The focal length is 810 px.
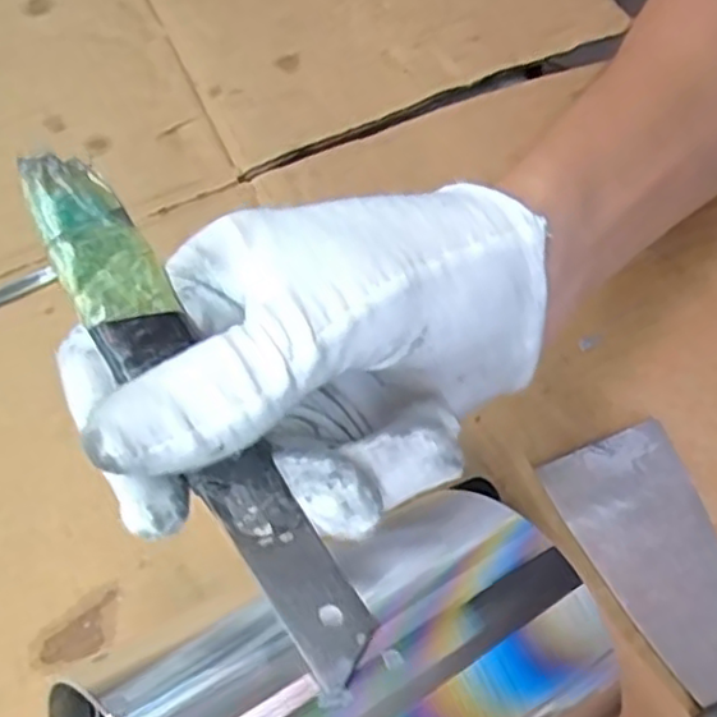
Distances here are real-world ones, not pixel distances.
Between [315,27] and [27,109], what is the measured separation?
0.14m

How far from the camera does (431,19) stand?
40.1 cm

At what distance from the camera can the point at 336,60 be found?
1.303 ft

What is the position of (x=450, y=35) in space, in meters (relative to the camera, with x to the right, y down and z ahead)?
(0.045, -0.155, 0.396)

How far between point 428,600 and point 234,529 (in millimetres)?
58

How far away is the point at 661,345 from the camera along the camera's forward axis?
0.998 ft

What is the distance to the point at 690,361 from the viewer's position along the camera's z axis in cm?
30.0

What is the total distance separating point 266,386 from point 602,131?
0.510ft

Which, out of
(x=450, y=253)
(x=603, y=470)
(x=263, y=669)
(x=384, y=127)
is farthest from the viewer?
(x=384, y=127)

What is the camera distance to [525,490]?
0.28 metres

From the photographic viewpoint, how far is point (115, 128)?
1.275 feet

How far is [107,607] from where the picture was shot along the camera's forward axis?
28.1cm

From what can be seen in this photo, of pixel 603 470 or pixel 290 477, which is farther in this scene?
pixel 603 470

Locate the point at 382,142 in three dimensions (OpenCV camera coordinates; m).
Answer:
(0.012, -0.096, 0.368)

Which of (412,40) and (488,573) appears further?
(412,40)

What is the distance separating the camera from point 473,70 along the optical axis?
1.254 ft

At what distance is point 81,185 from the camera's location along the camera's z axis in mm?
204

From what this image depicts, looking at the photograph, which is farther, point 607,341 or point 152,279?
point 607,341

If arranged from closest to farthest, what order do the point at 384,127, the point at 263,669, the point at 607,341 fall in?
the point at 263,669, the point at 607,341, the point at 384,127

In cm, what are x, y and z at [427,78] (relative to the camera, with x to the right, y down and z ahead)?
(3.3, -12.9, 38.3)

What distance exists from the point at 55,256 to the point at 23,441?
5.70 inches

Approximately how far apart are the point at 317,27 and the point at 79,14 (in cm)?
11.9

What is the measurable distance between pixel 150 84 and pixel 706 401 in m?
0.29
